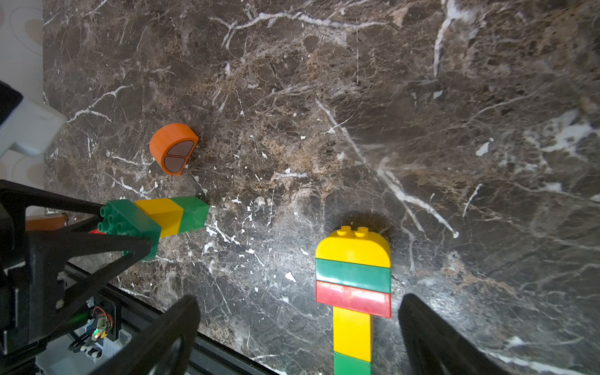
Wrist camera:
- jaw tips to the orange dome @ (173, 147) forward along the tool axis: 202 mm.
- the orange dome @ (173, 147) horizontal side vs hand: Left.
